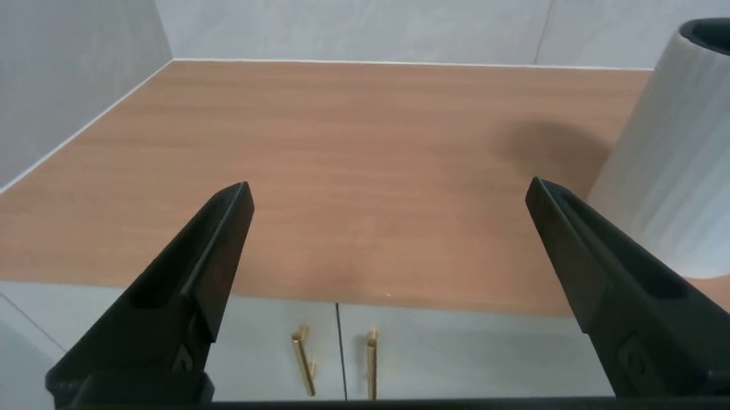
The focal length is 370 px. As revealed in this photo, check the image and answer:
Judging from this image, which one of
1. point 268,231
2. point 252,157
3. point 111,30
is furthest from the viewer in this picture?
point 111,30

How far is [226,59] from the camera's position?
836mm

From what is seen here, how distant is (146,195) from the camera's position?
46.0 cm

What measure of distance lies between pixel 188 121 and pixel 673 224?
659 mm

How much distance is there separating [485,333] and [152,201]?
1.373ft

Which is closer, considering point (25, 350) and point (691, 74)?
point (691, 74)

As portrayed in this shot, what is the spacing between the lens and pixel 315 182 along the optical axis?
484 mm

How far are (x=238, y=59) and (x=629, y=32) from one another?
0.830 meters

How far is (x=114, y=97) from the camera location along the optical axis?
66.7cm

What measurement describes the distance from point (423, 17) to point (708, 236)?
0.620 meters

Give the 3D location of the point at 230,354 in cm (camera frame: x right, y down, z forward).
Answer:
(-16.8, 18.4, 46.7)

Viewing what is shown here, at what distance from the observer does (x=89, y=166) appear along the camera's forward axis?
0.508m

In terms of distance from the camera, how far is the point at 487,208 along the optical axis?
0.447m

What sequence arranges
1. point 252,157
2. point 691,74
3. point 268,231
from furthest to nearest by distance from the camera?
1. point 252,157
2. point 268,231
3. point 691,74

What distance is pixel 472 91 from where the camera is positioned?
2.346 feet

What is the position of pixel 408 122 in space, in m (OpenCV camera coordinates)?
(0.075, -0.144, 0.614)

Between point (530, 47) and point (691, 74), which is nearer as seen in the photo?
point (691, 74)

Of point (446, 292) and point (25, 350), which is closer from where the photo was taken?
point (446, 292)

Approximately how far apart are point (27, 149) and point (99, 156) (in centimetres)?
8.9

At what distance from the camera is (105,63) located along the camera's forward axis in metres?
0.643

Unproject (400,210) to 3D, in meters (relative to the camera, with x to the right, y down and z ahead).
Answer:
(0.044, 0.001, 0.444)

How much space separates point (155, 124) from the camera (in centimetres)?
60.2

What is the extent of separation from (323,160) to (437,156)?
16.3 cm
